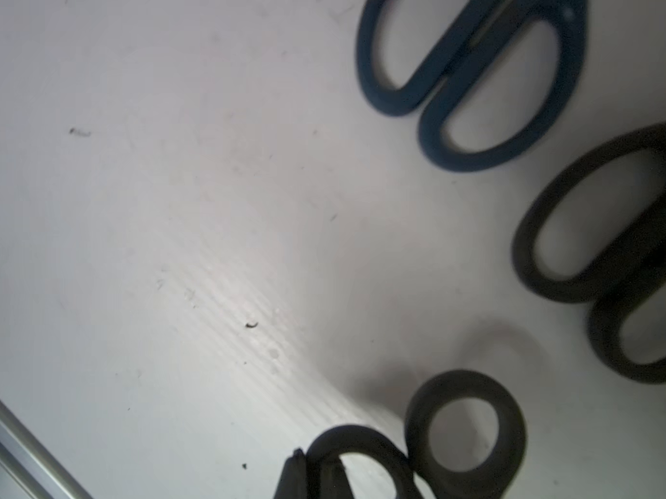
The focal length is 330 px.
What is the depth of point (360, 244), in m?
0.12
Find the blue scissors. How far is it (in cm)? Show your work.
Pixel: (487, 25)
Opposite edges: (360, 85), (575, 85)
Size in pixels = 575 - 360 = 215 px
True size ≈ 6.1 cm
Distance from the camera = focal length × true size / size in pixels = 330 × 6.1 / 215 = 9.4 cm
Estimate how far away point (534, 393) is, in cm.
11.5
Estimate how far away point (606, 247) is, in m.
0.10
